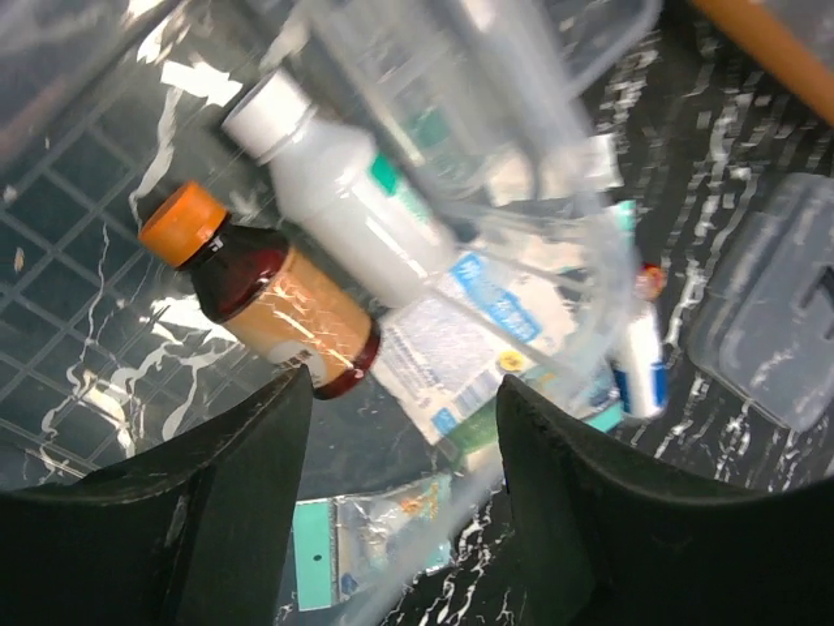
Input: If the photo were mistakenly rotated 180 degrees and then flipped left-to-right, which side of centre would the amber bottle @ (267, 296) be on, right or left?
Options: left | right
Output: left
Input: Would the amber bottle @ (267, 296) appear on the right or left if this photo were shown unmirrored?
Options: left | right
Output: left
